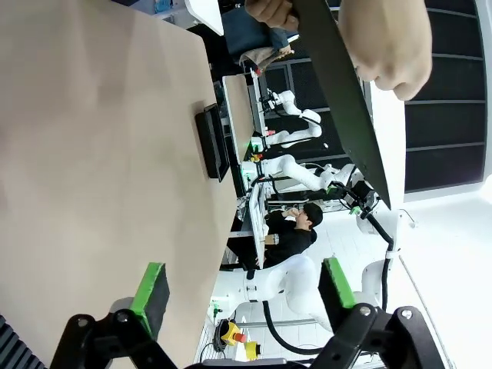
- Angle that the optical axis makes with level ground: 10 deg
